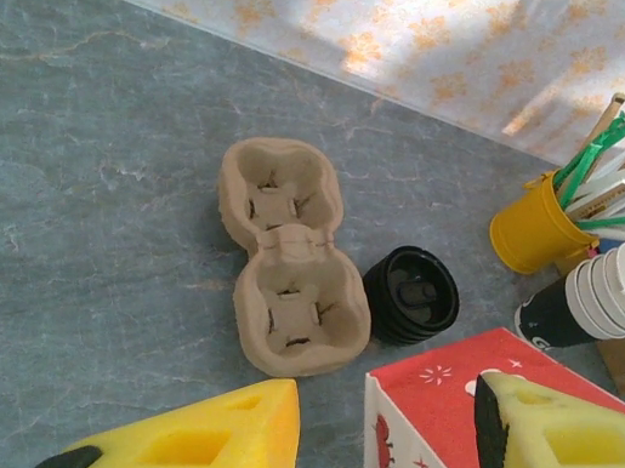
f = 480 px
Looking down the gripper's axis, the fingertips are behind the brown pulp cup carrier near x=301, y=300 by 0.286m.
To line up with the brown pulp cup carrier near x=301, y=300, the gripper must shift left.
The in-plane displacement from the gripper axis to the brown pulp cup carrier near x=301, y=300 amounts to 0.076m to the left and 0.177m down.
